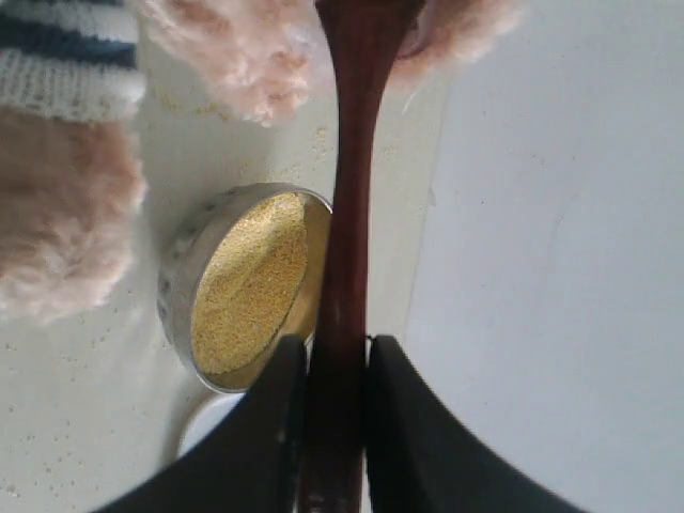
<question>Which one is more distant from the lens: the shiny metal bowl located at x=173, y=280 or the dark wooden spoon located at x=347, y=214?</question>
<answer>The shiny metal bowl.</answer>
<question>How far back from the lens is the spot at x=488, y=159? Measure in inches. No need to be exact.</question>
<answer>23 inches.</answer>
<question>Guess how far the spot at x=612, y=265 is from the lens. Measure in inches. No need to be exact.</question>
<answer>20 inches.</answer>
